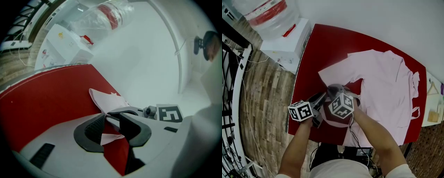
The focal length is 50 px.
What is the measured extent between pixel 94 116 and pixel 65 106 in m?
0.066

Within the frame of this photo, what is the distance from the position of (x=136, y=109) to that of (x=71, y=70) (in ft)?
0.890

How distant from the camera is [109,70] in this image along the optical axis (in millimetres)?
527

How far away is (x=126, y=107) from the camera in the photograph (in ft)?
0.535

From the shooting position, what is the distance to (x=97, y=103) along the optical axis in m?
0.170

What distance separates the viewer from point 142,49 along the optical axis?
0.465 m

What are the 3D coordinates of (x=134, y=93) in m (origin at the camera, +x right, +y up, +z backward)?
(0.305, -0.084, -0.710)

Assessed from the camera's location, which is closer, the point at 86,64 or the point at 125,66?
the point at 86,64

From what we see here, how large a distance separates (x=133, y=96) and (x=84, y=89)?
0.701m

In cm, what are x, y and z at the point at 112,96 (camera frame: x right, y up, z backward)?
(0.3, -5.3, -32.9)

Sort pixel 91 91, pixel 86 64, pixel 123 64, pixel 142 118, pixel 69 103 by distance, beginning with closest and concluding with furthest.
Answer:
pixel 142 118, pixel 69 103, pixel 91 91, pixel 86 64, pixel 123 64

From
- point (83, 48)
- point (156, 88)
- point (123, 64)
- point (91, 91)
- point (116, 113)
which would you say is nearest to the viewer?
point (116, 113)

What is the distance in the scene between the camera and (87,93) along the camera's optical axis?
17.5cm

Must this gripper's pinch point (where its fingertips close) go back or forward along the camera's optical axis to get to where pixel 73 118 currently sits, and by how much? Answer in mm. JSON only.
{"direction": "back", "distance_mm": 26}

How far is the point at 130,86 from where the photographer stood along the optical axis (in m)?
0.650

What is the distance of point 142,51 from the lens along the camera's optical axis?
1.554ft

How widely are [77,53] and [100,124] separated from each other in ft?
0.943

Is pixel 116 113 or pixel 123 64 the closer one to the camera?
pixel 116 113

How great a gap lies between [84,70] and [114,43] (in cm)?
40.7

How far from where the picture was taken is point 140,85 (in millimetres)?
668

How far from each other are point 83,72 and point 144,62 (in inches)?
25.09

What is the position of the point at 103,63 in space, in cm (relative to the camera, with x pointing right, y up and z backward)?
(-9.2, 24.4, -48.7)

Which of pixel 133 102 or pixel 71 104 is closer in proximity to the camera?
pixel 71 104

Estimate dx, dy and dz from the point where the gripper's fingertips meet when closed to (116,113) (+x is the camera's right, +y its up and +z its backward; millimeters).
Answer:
(3, -20, -35)

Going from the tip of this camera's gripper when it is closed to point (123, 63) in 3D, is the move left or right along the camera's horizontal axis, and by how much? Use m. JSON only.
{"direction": "right", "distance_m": 0.109}

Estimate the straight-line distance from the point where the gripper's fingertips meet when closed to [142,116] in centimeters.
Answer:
8.2

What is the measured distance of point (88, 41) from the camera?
0.250m
